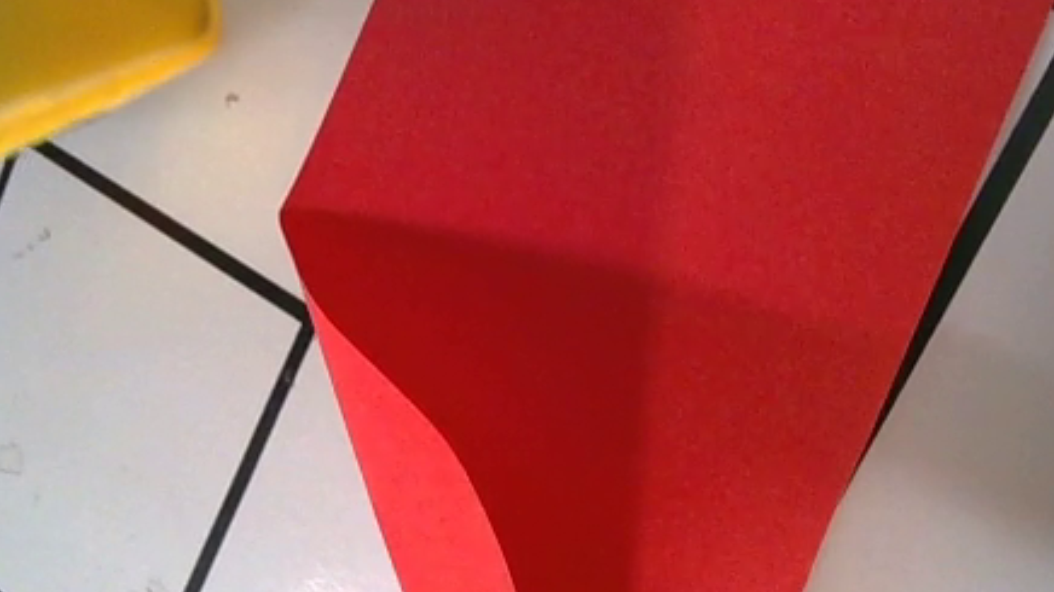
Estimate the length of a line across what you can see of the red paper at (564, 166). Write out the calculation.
Physical size ≈ 10.9 cm
Opposite edges: (346, 74), (916, 315)
Size in pixels = √((916 - 346)² + (315 - 74)²) = 619 px
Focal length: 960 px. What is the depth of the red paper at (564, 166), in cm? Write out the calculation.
Depth = focal length · physical size / size in pixels = 960 · 10.9 / 619 = 16.9 cm
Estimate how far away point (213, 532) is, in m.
0.198
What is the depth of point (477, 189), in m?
0.166
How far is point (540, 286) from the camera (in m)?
0.160
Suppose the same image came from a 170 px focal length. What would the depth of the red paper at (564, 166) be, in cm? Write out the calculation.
Depth = focal length · physical size / size in pixels = 170 · 10.9 / 619 = 3.0 cm
